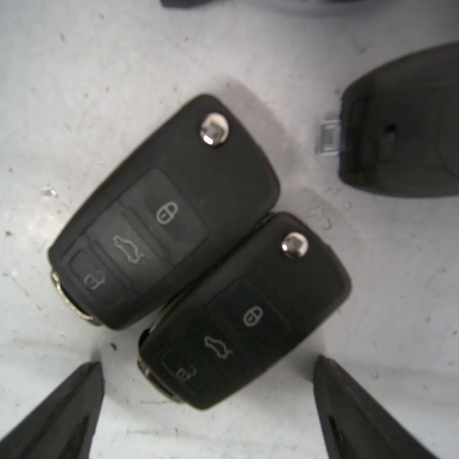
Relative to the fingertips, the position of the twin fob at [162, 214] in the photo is higher.
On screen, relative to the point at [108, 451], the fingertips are higher.
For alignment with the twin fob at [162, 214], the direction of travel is left.
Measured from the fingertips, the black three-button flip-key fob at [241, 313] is 1.5 inches away.
